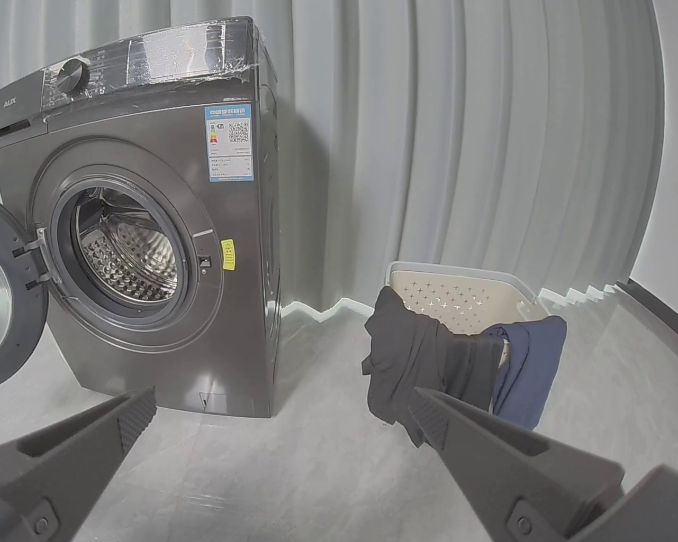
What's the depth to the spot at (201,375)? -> 54.4 centimeters.
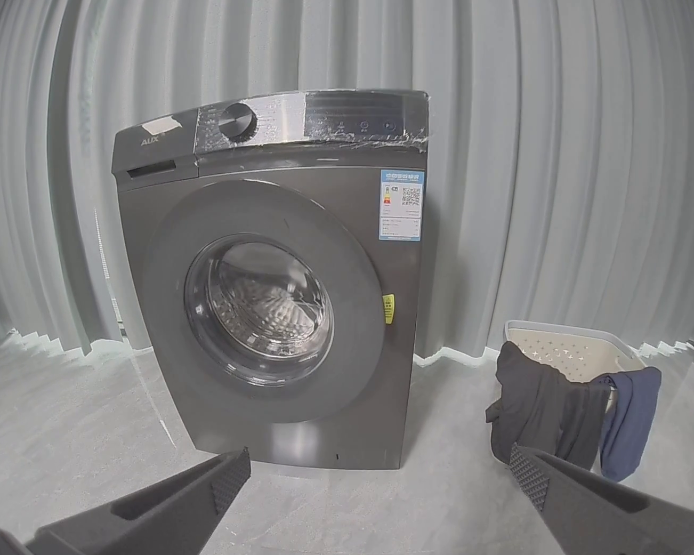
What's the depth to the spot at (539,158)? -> 86.0 centimeters.
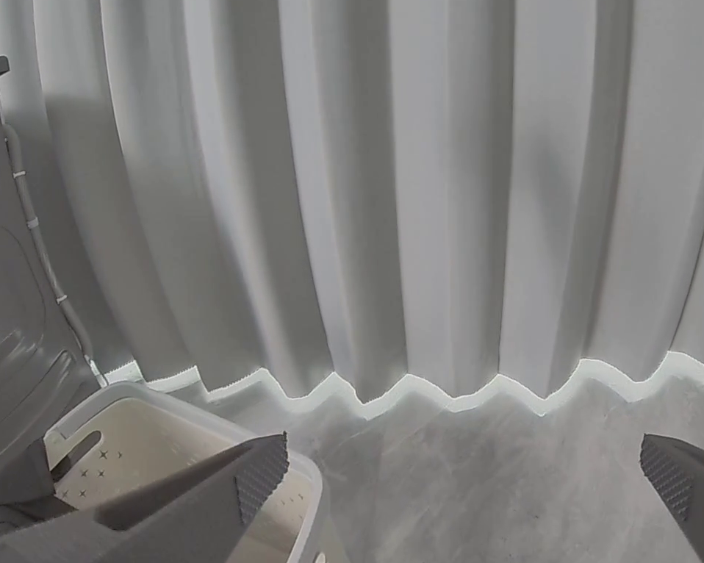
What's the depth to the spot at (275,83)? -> 62.6 centimeters.
